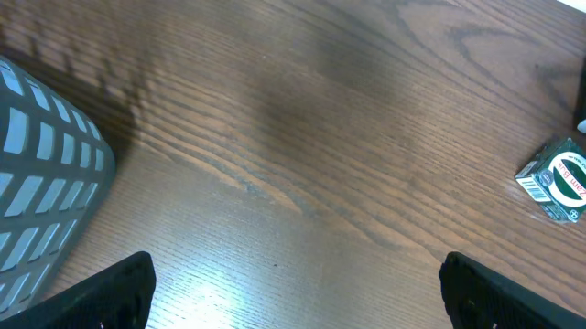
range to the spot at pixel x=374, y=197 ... 30.3 centimeters
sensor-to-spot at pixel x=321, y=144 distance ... 30.5 centimeters
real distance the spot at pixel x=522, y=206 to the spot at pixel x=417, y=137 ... 13.8 centimeters
